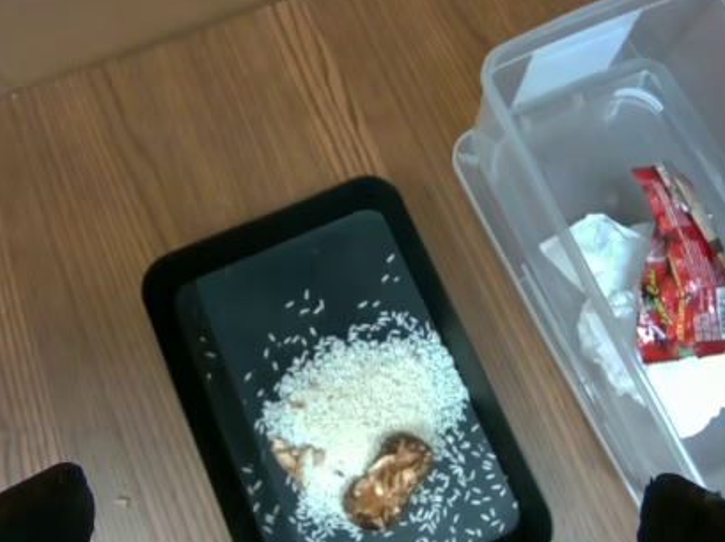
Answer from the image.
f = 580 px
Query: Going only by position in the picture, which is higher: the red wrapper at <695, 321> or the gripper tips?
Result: the red wrapper at <695, 321>
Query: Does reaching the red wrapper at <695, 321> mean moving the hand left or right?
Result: right
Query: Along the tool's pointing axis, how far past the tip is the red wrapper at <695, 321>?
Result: 0.242 metres
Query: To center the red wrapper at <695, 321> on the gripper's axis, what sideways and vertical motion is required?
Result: right 0.203 metres, down 0.100 metres
